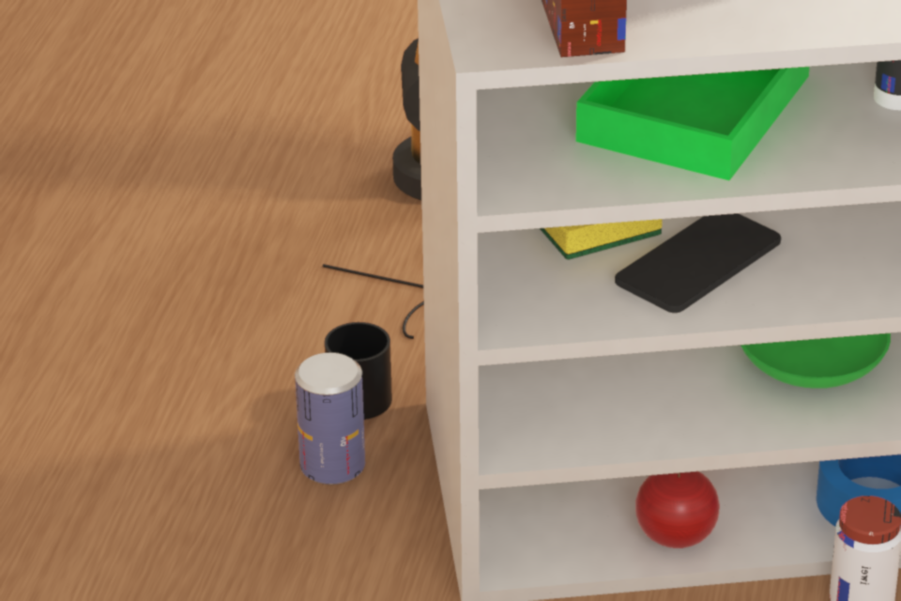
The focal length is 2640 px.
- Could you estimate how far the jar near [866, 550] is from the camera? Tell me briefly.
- Depth: 7.9 ft.
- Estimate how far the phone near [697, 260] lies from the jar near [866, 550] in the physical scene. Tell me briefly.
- Somewhere around 1.0 ft.
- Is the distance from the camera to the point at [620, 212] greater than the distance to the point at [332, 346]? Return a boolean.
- False
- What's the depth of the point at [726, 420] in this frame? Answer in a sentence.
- That's 8.1 ft.
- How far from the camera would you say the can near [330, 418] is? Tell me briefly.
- 8.5 ft.
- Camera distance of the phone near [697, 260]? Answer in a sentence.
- The camera is 7.9 ft from the phone near [697, 260].
